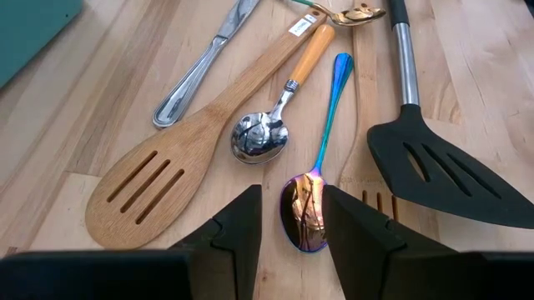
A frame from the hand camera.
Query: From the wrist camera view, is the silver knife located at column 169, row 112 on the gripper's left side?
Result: yes
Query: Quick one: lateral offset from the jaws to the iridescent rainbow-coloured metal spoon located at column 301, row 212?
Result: right by 1.0cm
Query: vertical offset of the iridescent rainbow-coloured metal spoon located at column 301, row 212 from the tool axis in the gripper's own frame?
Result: down by 4.0cm
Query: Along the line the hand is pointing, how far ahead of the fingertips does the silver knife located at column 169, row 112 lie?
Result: approx. 11.3cm
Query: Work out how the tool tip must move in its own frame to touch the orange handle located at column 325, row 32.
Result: right by 4.7cm, up by 7.6cm and forward by 20.4cm
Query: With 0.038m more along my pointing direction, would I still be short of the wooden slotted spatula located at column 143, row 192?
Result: yes
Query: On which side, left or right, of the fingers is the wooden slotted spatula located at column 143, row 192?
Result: left
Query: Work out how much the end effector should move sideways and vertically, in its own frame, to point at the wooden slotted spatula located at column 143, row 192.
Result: left by 9.2cm and down by 3.0cm
